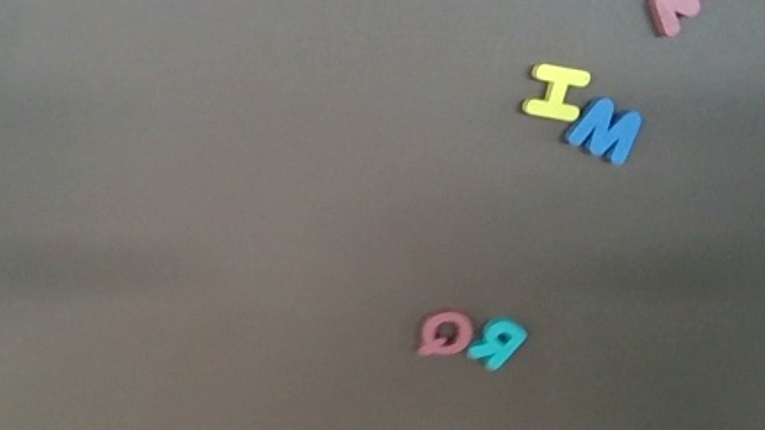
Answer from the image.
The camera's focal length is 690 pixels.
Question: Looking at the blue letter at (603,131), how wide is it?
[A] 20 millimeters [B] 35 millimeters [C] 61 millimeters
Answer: B

